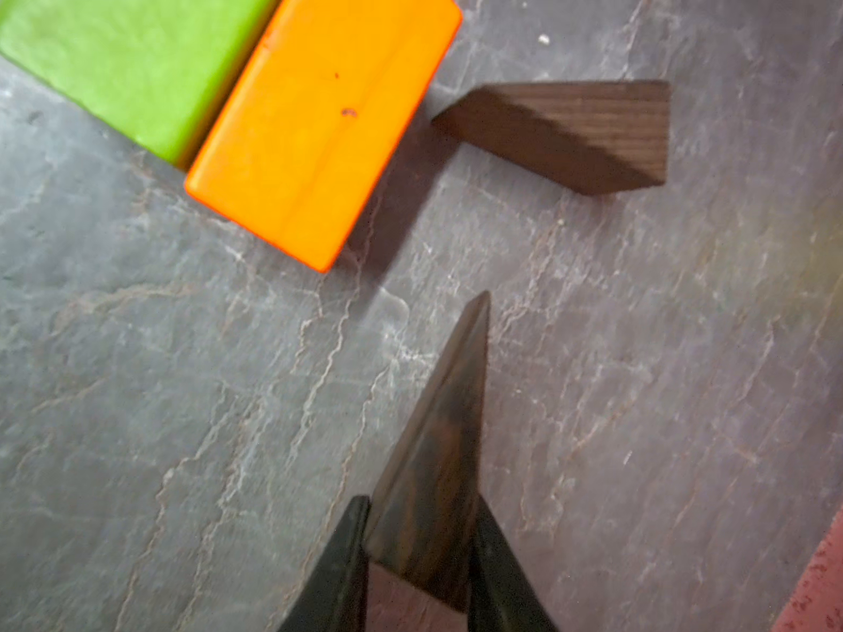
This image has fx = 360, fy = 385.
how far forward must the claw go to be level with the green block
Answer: 0.9 cm
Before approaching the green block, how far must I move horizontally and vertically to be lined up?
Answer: Left by 4.5 cm / up by 9.6 cm
